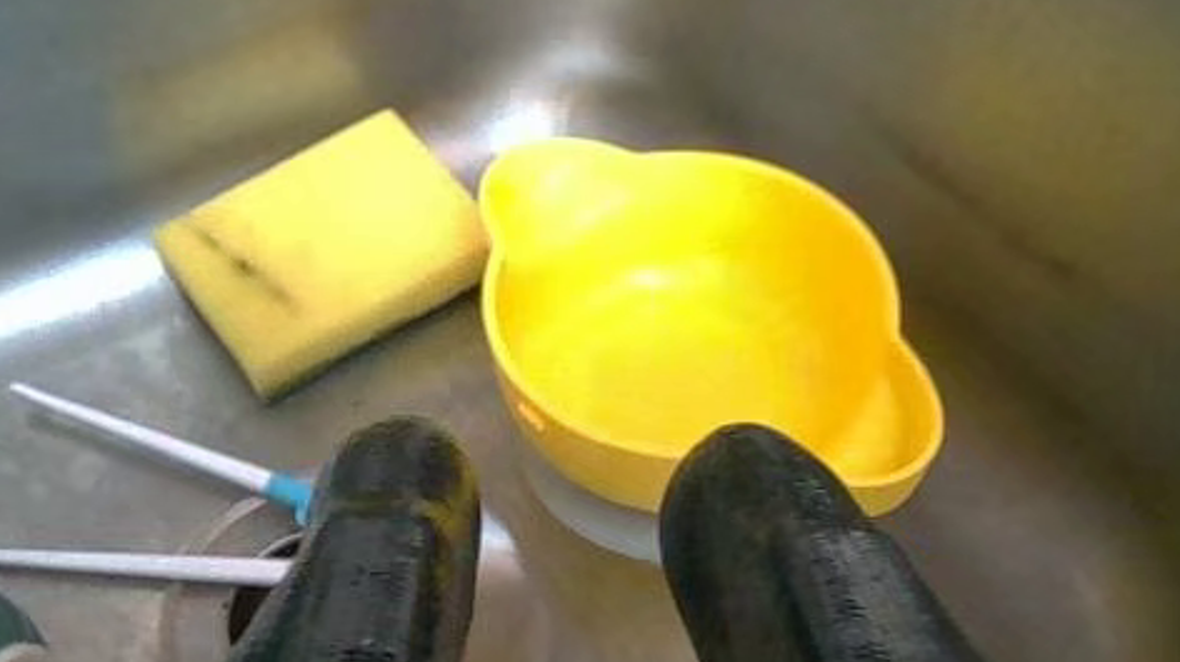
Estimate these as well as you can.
Tell me if the sponge is wider than 54 mm. Reply YES or NO.
YES.
